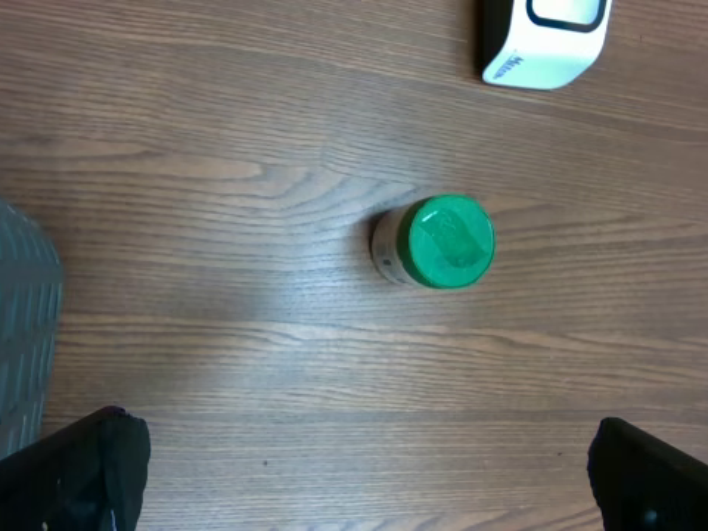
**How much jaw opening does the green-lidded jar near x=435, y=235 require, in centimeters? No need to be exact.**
6 centimeters

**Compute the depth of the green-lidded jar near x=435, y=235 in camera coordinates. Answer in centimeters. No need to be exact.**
32 centimeters

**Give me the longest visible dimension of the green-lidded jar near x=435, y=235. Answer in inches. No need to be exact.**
4 inches

